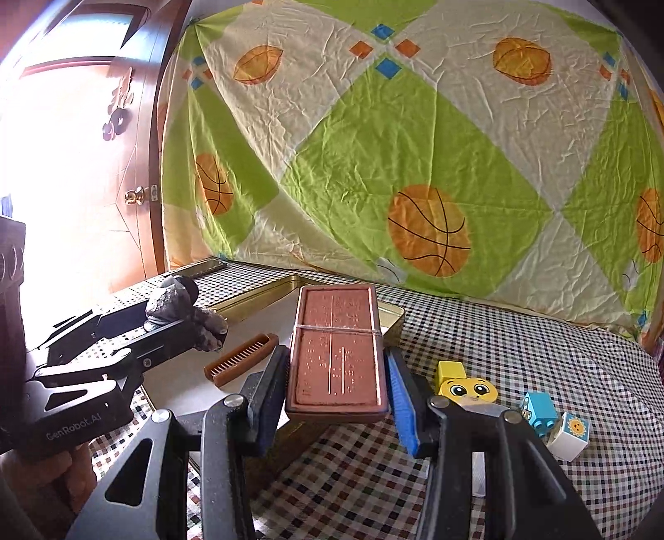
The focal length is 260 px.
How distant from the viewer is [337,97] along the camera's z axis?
0.385m

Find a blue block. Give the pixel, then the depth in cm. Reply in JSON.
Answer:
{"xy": [537, 411], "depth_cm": 16.3}

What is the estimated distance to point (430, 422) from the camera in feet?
0.227

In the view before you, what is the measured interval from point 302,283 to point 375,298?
28.6 centimetres

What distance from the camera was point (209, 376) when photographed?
232mm

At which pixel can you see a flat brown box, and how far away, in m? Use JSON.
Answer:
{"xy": [337, 353], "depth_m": 0.111}

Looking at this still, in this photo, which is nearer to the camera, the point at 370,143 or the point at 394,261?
the point at 370,143

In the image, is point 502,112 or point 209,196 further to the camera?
point 209,196

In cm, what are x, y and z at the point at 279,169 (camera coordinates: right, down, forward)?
(-11.6, -24.5, 48.8)

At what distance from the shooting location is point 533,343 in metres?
0.313

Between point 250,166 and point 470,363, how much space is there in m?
0.577

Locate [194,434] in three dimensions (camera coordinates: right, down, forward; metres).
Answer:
(-0.045, 0.047, 0.062)

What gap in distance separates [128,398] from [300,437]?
128 millimetres

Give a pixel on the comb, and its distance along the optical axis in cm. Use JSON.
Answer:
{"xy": [240, 359], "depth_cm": 25.6}

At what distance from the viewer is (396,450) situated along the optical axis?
179 millimetres

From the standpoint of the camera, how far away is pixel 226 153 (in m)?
0.518

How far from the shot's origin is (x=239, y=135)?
500mm

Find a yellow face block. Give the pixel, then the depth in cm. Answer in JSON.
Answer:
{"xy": [466, 386], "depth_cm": 20.9}

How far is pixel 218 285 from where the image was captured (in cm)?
49.1

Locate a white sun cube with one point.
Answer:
(570, 434)

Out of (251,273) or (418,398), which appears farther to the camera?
(251,273)

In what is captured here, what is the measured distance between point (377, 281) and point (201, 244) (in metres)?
0.511
